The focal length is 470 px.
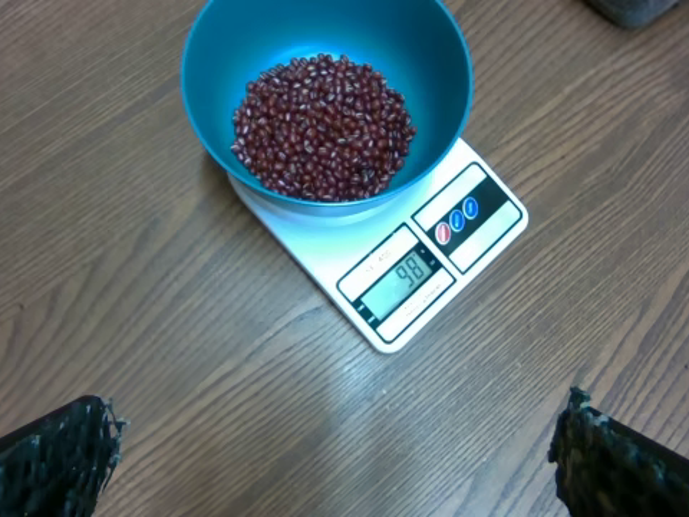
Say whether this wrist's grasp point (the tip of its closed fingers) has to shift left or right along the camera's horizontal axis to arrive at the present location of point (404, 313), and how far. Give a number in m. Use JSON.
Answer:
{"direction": "right", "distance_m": 0.043}

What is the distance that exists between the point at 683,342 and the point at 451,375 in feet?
0.577

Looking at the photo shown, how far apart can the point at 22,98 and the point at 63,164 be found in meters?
0.070

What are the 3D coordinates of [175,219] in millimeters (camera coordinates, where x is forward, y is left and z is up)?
(345, 126, 29)

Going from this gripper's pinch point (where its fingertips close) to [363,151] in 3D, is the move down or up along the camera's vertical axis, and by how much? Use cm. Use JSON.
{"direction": "up", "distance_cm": 10.5}

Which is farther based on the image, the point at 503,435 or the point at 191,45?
the point at 503,435

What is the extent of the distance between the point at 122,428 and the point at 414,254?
22.8 cm

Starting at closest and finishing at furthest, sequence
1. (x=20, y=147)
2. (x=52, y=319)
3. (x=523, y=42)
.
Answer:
(x=52, y=319)
(x=20, y=147)
(x=523, y=42)

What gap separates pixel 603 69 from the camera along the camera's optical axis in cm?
39.9

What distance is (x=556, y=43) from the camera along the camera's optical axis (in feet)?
1.324

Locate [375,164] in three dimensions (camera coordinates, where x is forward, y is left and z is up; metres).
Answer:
(0.309, -0.020, 0.062)

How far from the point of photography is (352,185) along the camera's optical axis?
304 millimetres

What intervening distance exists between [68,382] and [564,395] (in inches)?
13.47

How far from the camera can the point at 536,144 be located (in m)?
0.377

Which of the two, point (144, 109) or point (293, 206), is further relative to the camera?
point (144, 109)

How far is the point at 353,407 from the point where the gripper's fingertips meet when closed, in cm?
23.2

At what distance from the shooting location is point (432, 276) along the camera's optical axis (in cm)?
32.7

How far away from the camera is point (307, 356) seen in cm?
32.4

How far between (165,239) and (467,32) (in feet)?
0.998

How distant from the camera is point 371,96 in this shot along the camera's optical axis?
0.320m

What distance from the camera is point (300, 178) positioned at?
0.301 m

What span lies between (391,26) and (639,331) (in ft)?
0.921

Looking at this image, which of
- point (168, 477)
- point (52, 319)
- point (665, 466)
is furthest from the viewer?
point (52, 319)

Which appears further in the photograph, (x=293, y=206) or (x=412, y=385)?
(x=412, y=385)

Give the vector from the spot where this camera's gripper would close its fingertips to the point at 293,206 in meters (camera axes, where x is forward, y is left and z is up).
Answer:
(0.168, 0.027, 0.064)

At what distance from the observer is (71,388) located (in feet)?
1.017

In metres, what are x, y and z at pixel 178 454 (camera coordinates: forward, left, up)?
(0.303, 0.109, -0.129)
